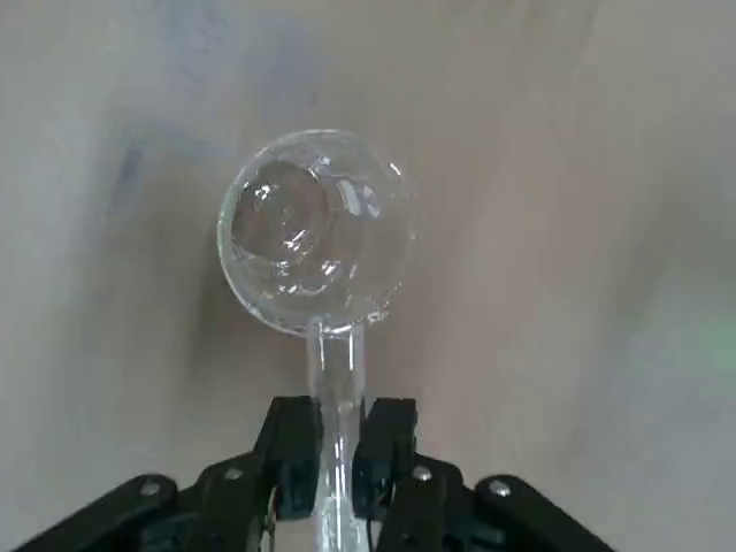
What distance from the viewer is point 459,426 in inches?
13.13

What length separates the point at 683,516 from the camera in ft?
1.563

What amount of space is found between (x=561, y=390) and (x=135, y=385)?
313 millimetres

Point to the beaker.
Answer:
(317, 231)

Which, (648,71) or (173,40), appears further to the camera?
(648,71)

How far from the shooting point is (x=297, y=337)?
270 mm

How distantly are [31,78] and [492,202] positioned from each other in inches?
10.22

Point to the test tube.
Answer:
(336, 430)

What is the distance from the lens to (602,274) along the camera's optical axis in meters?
0.354

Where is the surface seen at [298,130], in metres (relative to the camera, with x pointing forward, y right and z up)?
(0.244, -0.040, 0.083)

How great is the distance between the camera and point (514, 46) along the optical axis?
0.926ft

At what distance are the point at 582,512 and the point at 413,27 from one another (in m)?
0.429

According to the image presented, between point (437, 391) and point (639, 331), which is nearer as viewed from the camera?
point (437, 391)

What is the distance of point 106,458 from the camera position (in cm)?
24.6

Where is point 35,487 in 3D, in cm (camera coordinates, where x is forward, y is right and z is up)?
(23.7, -18.0, -11.1)

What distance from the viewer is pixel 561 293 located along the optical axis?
34.2cm

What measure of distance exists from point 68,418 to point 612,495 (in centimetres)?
45.3

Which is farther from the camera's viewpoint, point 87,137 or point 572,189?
point 572,189

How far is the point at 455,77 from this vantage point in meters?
0.272
